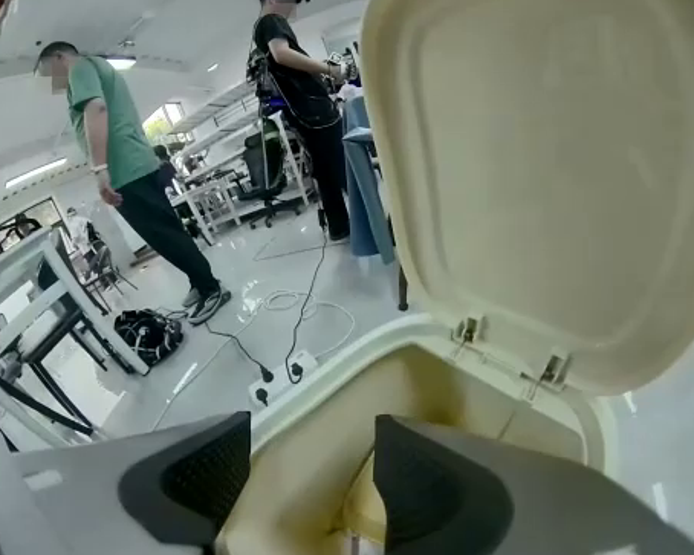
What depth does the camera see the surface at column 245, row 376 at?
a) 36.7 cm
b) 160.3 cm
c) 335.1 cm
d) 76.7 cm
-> d)
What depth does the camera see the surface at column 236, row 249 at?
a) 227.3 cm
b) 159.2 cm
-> a)
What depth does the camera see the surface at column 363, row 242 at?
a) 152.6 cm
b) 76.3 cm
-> b)
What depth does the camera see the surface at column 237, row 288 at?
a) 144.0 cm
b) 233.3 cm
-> a)
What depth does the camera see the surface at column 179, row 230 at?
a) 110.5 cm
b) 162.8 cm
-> a)
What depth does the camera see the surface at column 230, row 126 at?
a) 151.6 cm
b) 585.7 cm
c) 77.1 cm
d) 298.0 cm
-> d)
